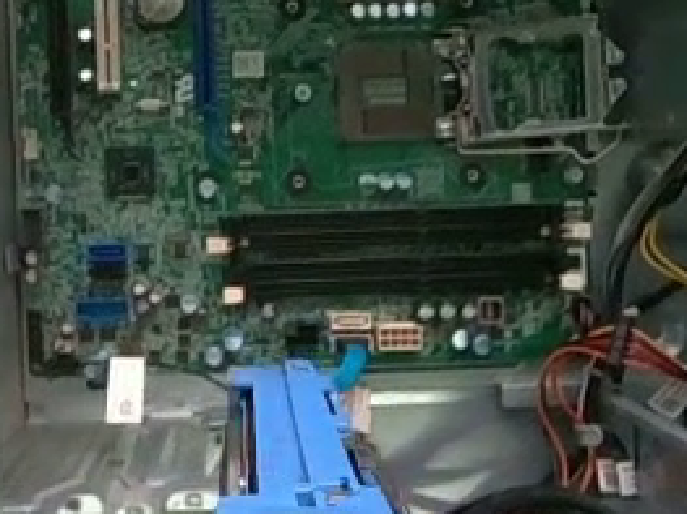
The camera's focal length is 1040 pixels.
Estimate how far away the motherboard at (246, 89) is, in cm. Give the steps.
Actual span ≈ 24.7 cm
Endpoints: (18, 94), (613, 81)
Span in pixels = √((613 − 18)² + (94 − 81)²) = 595 px
Distance from the camera = focal length × actual span ÷ span in pixels = 1040 × 24.7 ÷ 595 = 43.2 cm
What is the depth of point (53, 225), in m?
0.44
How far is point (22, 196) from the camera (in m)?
0.44
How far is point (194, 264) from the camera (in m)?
0.44
